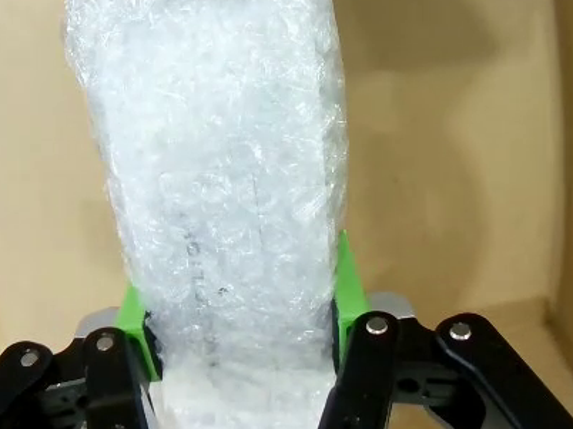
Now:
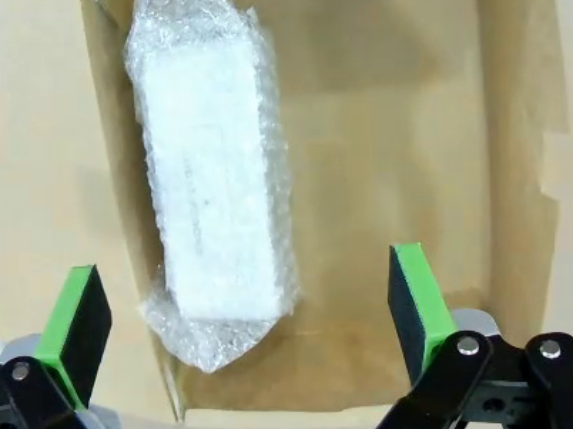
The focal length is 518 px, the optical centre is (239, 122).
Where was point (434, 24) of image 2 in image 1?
out of view
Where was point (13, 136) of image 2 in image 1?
out of view
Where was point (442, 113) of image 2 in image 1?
[505, 97]
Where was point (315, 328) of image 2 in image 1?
hidden
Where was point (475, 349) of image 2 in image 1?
on the gripper
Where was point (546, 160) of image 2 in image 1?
out of view
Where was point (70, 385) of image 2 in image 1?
on the gripper
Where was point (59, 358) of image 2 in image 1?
on the gripper
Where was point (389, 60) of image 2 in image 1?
[444, 33]
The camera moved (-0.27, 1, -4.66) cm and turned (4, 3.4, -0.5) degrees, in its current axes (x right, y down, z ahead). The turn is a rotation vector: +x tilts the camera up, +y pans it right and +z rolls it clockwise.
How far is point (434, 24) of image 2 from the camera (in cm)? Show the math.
Match in image 1: out of view, so can't triangulate
Depth ≈ 26.2 cm
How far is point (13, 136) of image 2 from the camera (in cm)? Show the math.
Match in image 1: out of view, so can't triangulate
Depth ≈ 23.8 cm
